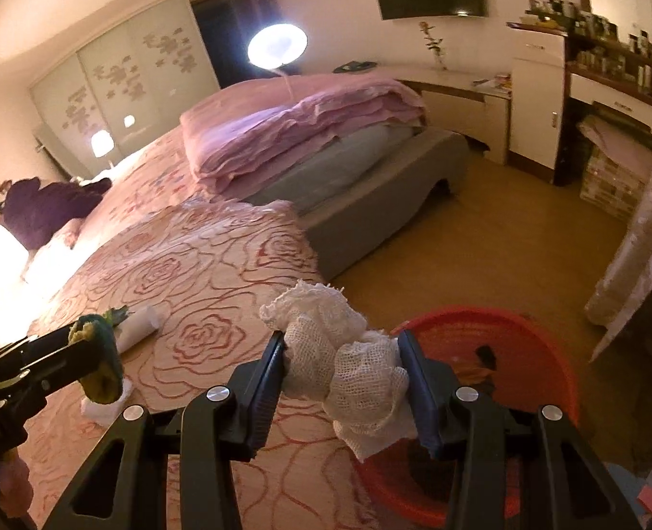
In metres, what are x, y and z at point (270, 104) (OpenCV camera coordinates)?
(-0.222, -0.618, 1.011)

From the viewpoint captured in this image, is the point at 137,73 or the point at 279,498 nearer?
the point at 279,498

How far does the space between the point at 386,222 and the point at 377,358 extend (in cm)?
101.6

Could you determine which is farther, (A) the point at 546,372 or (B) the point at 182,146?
(B) the point at 182,146

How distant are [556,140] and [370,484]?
4.917 ft

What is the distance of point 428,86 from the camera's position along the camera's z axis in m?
1.47

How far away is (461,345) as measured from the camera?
0.28 metres

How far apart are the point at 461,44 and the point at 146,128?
3.48 m

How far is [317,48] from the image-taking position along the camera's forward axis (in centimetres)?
268.1

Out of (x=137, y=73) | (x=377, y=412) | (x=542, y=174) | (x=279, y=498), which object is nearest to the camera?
(x=377, y=412)

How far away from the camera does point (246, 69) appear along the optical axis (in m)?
3.11

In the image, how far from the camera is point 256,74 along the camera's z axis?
3.20m

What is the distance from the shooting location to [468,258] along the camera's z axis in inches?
38.85

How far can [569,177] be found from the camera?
1115 millimetres

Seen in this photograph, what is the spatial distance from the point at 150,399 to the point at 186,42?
3963mm

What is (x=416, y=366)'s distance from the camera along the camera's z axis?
9.1 centimetres

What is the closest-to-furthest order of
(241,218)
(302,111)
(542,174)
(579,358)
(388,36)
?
(241,218)
(579,358)
(302,111)
(542,174)
(388,36)

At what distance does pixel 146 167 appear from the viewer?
139.1 centimetres

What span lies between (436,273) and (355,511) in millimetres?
931

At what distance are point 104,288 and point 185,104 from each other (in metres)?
3.63

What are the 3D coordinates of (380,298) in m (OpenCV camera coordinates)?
(0.183, 0.113, 0.979)

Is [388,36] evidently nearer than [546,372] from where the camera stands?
No

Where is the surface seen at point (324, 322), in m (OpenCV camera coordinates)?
(-0.001, 0.022, 0.113)
